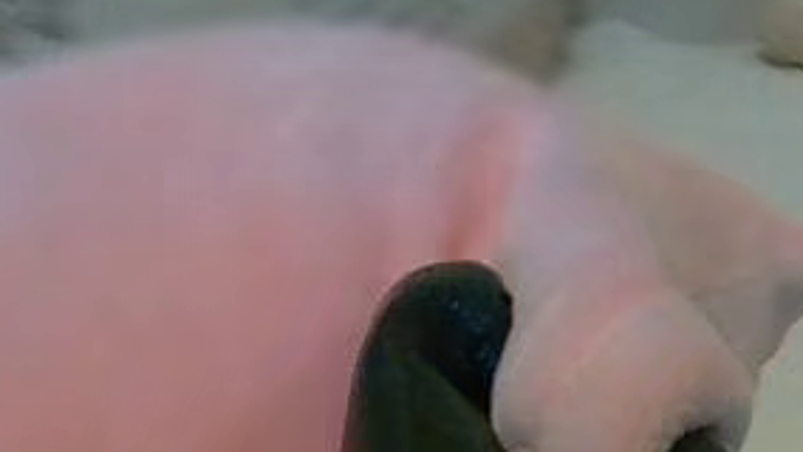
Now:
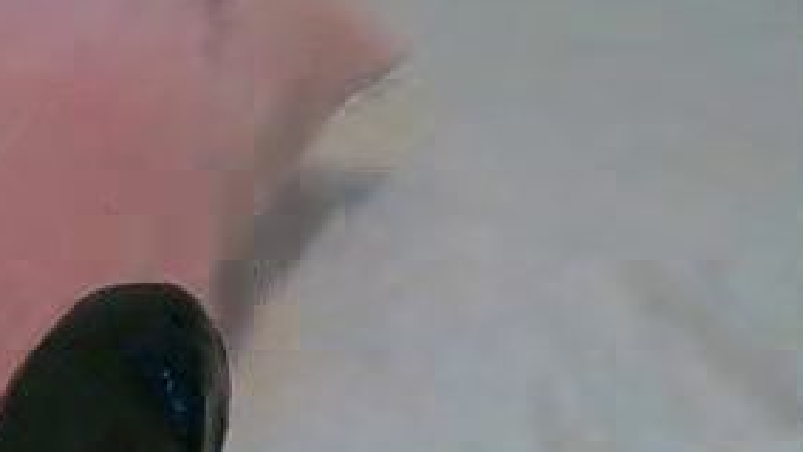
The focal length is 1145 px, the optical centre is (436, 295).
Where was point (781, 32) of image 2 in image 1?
out of view
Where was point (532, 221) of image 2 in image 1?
out of view
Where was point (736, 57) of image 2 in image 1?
out of view
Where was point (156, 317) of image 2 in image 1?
on the gripper
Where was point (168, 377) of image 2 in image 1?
on the gripper
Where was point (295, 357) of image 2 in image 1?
out of view
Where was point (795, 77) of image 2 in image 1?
out of view
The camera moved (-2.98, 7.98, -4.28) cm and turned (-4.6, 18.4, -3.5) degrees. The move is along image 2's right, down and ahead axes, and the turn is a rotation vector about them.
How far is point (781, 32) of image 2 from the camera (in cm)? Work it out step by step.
Match in image 1: out of view, so can't triangulate
Depth ≈ 92.2 cm
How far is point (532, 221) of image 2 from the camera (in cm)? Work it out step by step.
Match in image 1: out of view, so can't triangulate
Depth ≈ 55.1 cm
